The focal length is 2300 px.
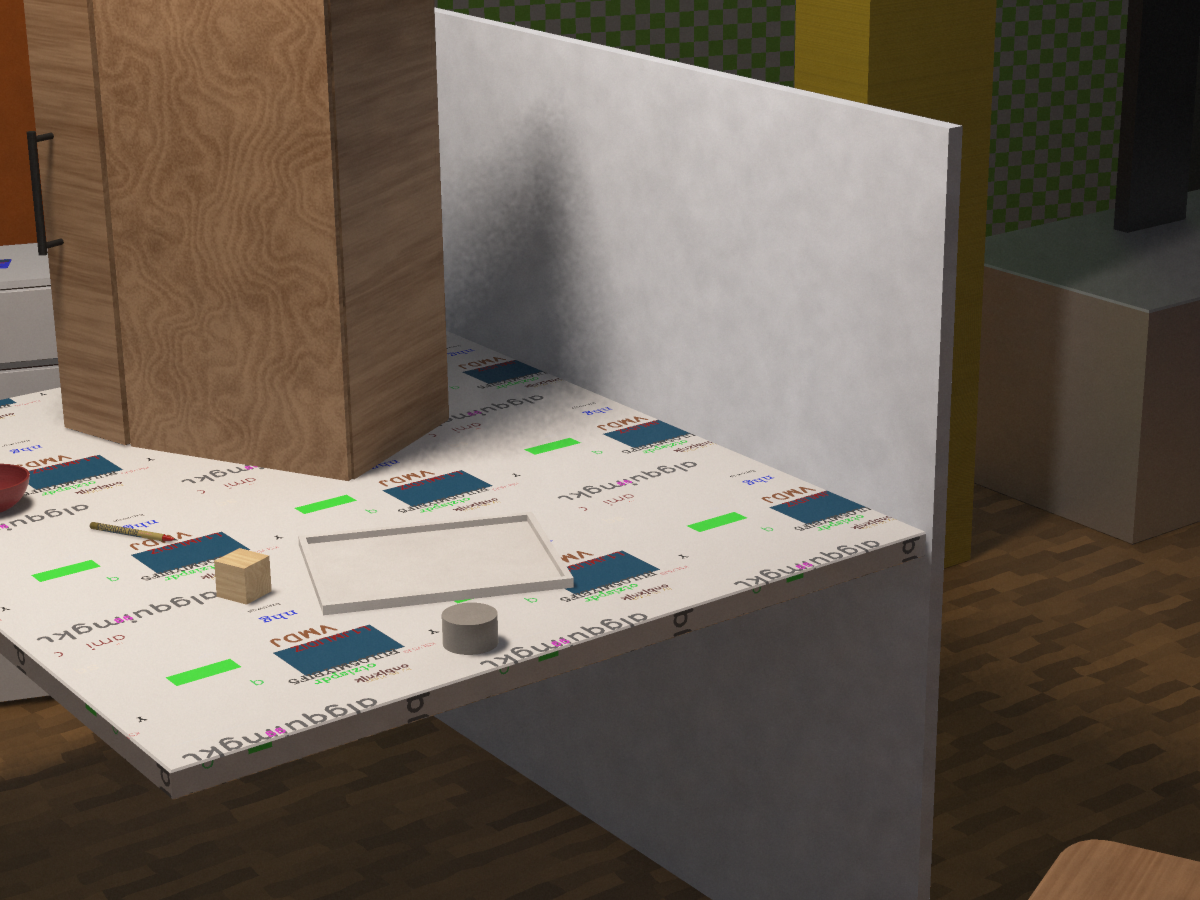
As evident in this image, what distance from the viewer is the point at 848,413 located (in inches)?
103.29

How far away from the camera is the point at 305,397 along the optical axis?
8.922 feet

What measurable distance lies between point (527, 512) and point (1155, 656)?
5.083 feet

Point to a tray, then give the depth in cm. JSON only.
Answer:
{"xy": [432, 563], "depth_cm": 248.2}

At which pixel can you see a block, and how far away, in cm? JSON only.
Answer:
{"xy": [242, 576], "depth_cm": 238.2}

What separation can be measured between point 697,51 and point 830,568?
10.823 feet

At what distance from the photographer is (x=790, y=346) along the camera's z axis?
2.68m

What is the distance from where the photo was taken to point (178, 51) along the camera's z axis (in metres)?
2.64

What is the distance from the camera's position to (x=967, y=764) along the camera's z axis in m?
3.41

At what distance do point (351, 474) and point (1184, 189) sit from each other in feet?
8.11

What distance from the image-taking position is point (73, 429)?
9.546ft

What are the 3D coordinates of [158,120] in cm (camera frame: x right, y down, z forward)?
(-51.6, -38.5, 268.3)

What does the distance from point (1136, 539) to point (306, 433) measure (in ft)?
6.54

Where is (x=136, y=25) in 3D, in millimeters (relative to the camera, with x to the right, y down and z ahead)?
(-536, -490, 2654)

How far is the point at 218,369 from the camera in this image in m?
2.76

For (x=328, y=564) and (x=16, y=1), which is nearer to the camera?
(x=328, y=564)

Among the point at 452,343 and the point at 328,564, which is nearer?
the point at 328,564

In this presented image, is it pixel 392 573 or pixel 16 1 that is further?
pixel 16 1

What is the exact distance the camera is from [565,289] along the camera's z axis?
9.965 feet
